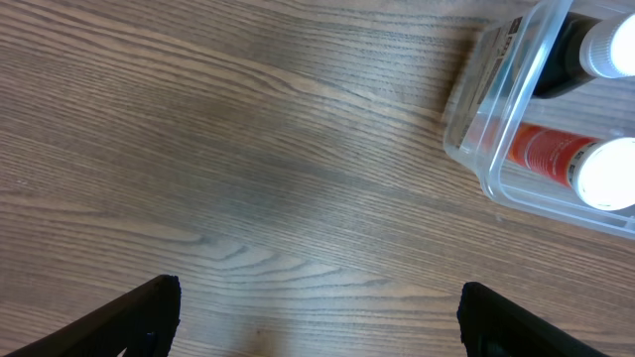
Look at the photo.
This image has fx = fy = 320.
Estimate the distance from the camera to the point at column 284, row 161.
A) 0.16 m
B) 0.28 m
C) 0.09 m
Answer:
B) 0.28 m
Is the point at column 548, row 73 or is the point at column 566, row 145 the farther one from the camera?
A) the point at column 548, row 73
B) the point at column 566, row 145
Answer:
A) the point at column 548, row 73
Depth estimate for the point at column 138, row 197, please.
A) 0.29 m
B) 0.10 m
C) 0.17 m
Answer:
A) 0.29 m
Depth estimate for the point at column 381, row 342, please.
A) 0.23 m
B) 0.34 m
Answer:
B) 0.34 m
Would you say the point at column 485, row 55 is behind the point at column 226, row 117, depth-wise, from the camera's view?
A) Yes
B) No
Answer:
B) No
